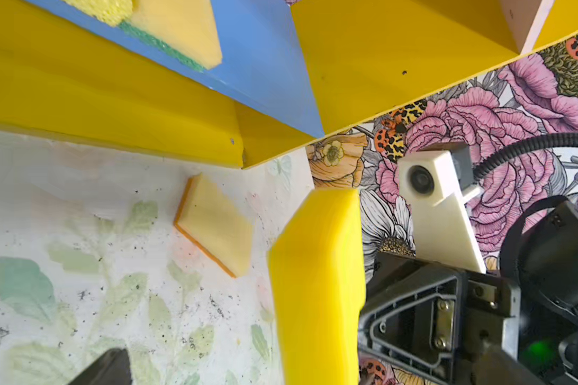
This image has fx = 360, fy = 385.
1. Quick one: fingertip distance to the sponge at <316, 318>? Use cm. Digits only.
4.1
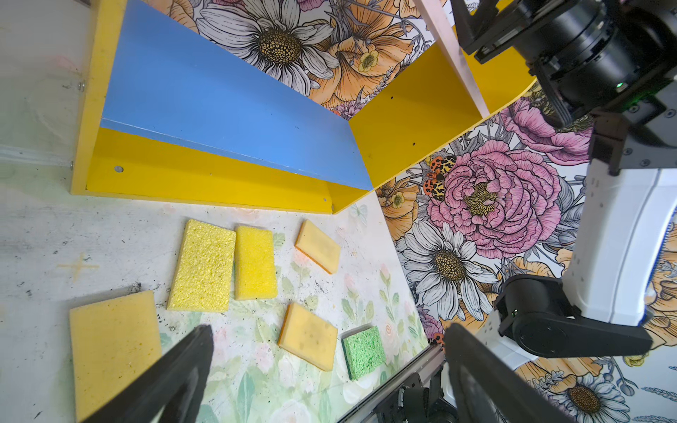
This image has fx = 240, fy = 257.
2. Quick one: fingertip distance to the tan sponge at <114, 348>? Use cm. Digits only.
28.7
